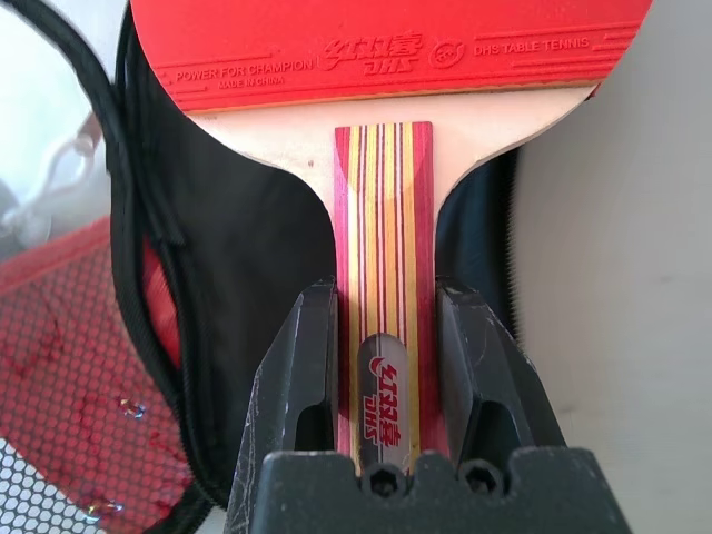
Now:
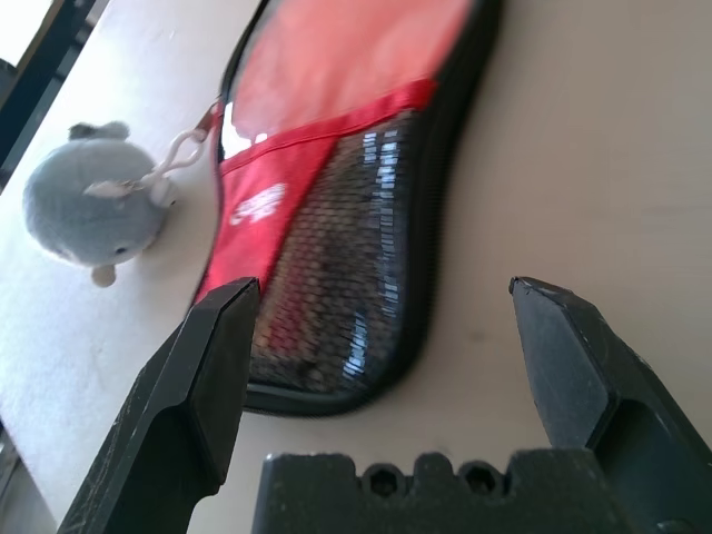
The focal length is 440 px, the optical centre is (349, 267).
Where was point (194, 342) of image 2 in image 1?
on the gripper
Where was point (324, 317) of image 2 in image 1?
hidden
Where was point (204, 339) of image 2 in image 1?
on the gripper
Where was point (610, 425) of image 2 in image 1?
on the gripper
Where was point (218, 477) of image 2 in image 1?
on the gripper
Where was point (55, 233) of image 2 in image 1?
out of view
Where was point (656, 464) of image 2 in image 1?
on the gripper
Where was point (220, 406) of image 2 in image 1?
on the gripper
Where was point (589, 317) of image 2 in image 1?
on the gripper
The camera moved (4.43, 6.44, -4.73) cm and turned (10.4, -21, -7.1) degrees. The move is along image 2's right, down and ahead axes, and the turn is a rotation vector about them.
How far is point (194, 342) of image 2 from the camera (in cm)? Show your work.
In image 1: it moves with the camera, so can't triangulate
Estimated depth ≈ 8.9 cm
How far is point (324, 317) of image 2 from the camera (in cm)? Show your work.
In image 1: hidden, so can't triangulate
Estimated depth ≈ 16.3 cm
